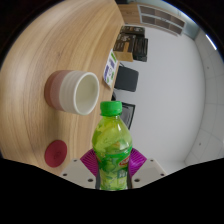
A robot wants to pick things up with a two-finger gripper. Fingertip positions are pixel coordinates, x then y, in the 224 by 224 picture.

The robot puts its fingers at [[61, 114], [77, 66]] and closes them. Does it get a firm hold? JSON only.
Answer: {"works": true}

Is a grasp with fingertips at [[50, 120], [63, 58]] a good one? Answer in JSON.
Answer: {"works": false, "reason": "slips"}

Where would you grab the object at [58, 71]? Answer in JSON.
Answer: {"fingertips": [[71, 116], [81, 67]]}

